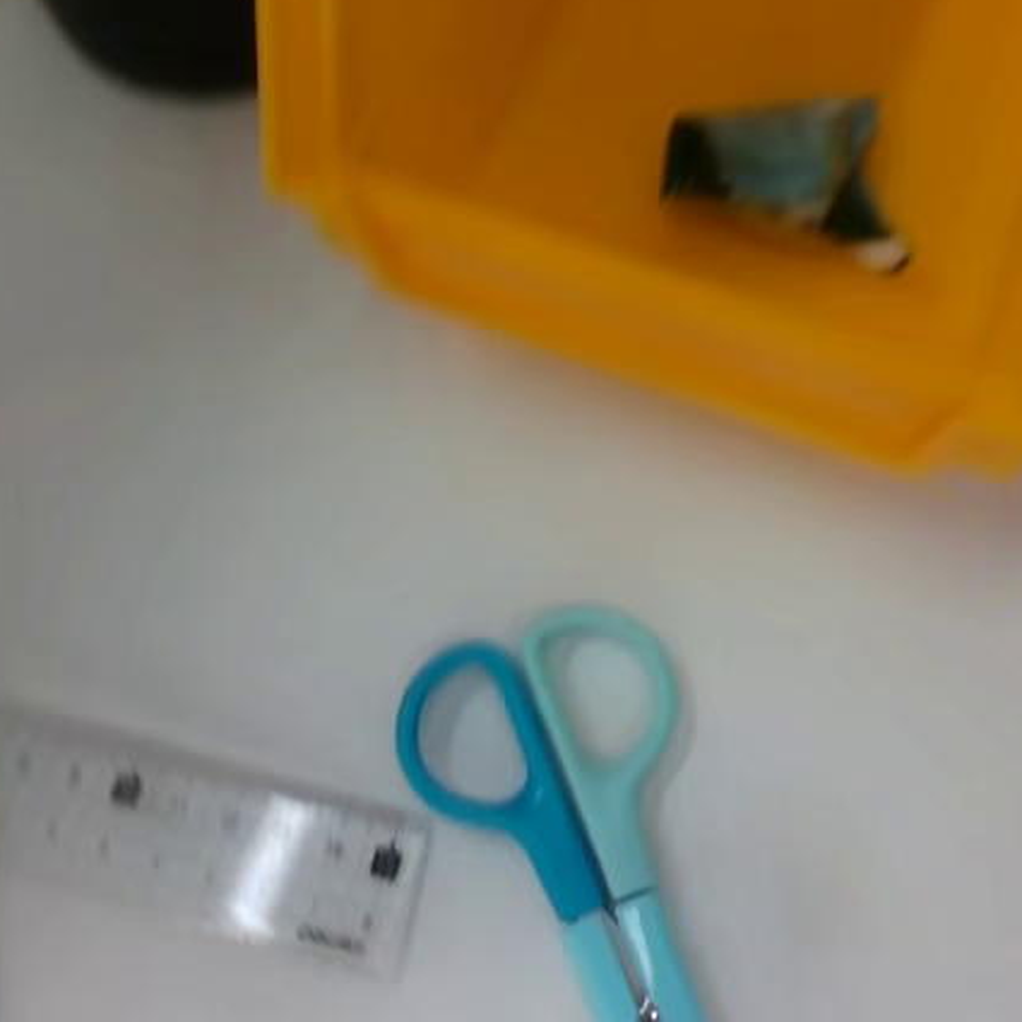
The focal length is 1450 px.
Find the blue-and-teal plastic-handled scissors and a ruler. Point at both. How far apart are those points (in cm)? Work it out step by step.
Blue-and-teal plastic-handled scissors: pixel (578, 818), depth ≈ 26.2 cm
Ruler: pixel (246, 854), depth ≈ 26.7 cm
Offset across the image ≈ 6.1 cm
Depth offset = 26.7 − 26.2 = 0.5 cm
Straight-line distance = √(offset across the image² + depth offset²) = √(6.1² + 0.5²) = 6.1 cm
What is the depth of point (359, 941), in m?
0.261
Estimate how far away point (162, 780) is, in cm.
27.4
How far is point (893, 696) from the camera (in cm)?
27.1
